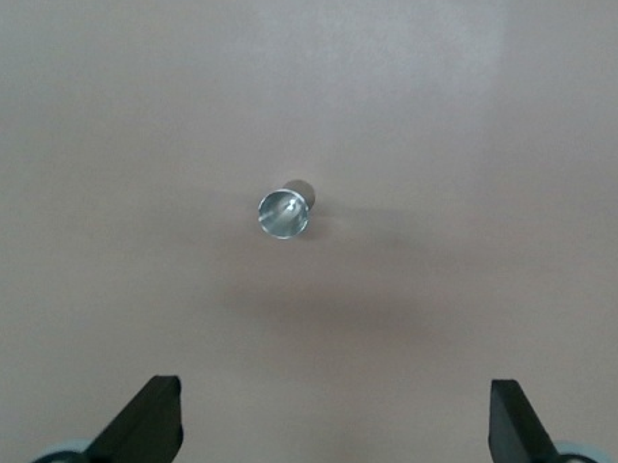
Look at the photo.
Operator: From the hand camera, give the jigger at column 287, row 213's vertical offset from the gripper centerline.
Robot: up: 7 millimeters
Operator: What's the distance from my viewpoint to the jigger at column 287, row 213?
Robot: 515 millimeters
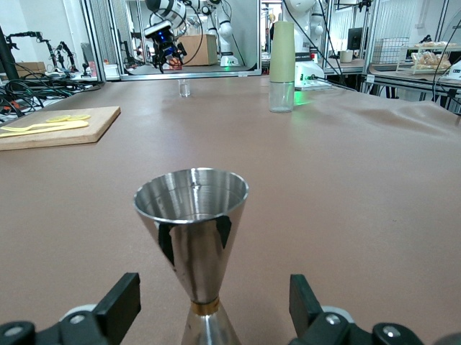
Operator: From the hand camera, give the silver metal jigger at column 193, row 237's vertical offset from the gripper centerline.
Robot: up: 45 millimeters
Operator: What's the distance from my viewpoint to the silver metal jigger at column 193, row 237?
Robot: 101 millimeters
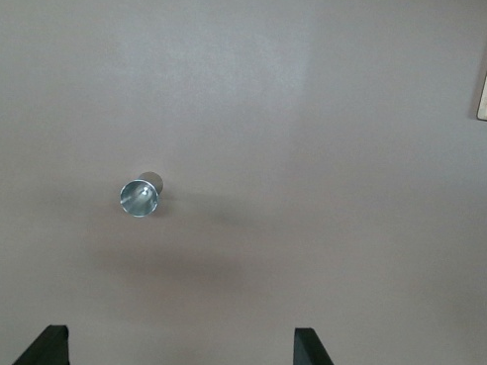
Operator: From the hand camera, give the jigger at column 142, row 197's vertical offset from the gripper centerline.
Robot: up: 23 millimeters
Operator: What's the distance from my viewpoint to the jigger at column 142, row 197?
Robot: 494 millimeters
